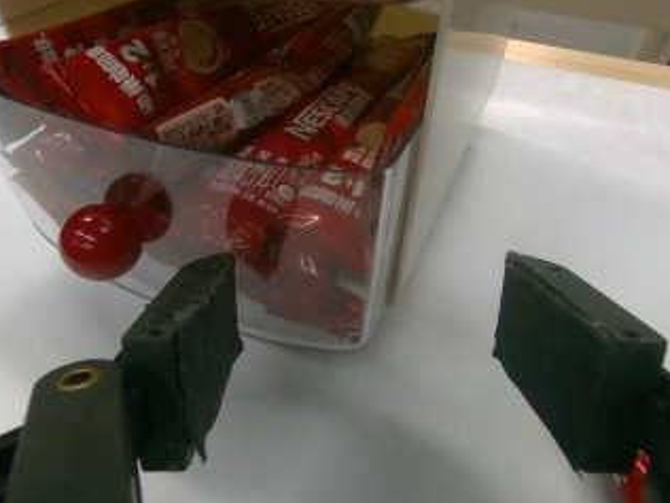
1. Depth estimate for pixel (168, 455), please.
It's roughly 6.9 cm from the lens.
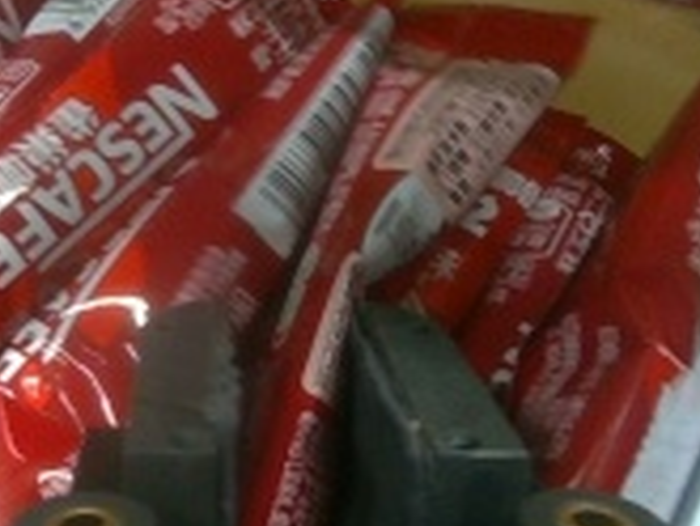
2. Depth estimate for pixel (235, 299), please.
It's roughly 9.5 cm from the lens.
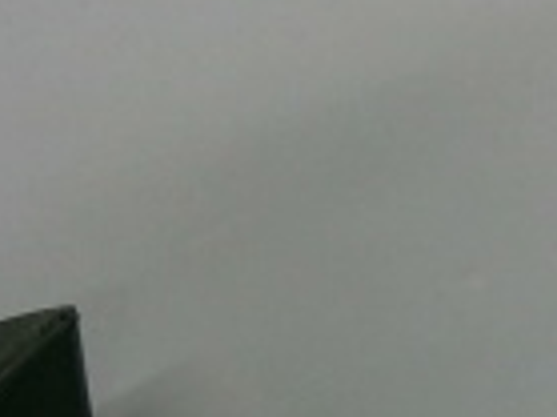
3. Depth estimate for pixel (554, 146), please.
It's roughly 11.5 cm from the lens.
